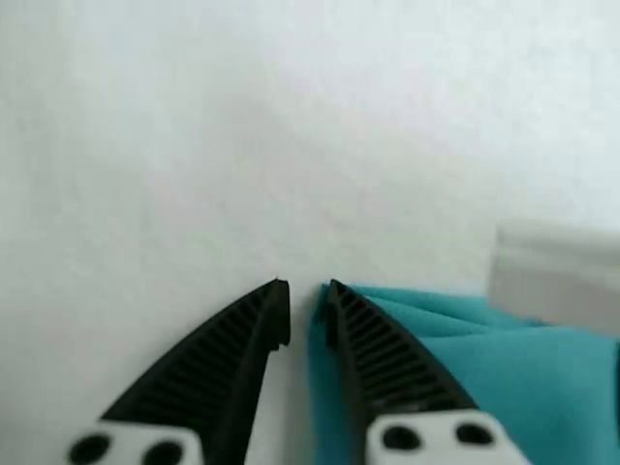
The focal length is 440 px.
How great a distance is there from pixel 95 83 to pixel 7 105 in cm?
2.7

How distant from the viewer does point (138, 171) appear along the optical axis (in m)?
0.130

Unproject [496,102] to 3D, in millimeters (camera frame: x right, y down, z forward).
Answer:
(55, -38, 128)

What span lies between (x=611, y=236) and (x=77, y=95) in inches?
6.39

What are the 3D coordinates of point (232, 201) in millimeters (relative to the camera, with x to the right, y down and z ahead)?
(-23, -9, 130)

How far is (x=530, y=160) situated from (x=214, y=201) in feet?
0.308

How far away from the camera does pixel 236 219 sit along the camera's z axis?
130 mm

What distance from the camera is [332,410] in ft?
0.431

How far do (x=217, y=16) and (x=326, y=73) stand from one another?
0.035 m

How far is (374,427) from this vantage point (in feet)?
0.245

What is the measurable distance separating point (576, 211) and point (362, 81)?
74 millimetres

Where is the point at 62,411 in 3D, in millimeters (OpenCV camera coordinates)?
(-74, 54, 132)

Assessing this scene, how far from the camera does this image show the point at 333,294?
0.396 ft

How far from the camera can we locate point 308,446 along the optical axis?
0.134m

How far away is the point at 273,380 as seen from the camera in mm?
133

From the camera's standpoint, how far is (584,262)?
5.05 inches

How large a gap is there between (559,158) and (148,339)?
13.3 cm

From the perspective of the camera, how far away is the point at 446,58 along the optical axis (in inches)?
5.03
